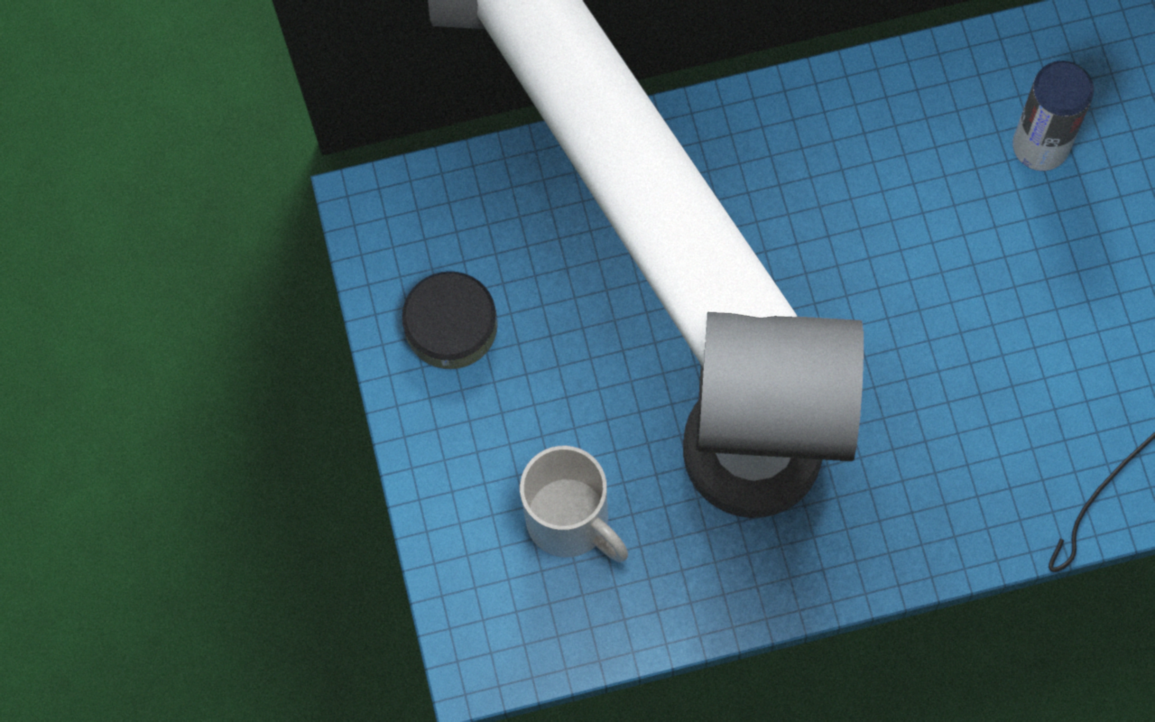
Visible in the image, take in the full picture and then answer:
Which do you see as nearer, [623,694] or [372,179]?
[372,179]

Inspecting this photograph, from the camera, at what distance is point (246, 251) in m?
3.035

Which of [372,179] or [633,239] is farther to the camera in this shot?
[372,179]

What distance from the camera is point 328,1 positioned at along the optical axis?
2.691 meters

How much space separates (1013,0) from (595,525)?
1.329 metres

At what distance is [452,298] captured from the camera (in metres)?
2.187

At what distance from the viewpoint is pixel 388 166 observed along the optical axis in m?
2.266

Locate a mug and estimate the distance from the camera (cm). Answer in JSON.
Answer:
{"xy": [568, 504], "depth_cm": 215.7}

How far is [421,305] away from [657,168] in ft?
1.785

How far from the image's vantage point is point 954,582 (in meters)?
2.130

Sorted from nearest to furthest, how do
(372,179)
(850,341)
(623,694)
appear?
(850,341)
(372,179)
(623,694)

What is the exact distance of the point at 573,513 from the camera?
215.4 centimetres

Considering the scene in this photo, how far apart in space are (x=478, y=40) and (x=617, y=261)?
2.365 feet

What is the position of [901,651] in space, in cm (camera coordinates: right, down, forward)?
(38.2, 34.2, 285.8)

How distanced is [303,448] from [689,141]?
87.3cm

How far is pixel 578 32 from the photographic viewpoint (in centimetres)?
176.5

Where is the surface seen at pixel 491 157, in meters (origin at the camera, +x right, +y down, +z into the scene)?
(-0.081, -0.190, 2.266)

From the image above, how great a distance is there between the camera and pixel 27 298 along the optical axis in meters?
3.023
